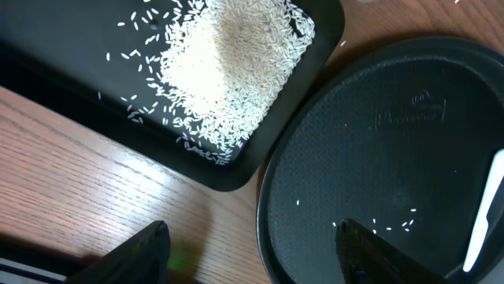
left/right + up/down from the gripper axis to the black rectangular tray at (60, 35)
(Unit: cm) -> It's 15.8 centimeters to the left and 6.0 centimeters up in the gripper's frame.
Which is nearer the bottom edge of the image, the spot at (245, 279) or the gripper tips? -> The spot at (245, 279) is nearer the bottom of the image than the gripper tips.
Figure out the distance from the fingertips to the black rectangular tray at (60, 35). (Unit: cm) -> It's 22.8 centimeters.
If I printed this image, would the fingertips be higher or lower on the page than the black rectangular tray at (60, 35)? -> The fingertips are lower in the image.
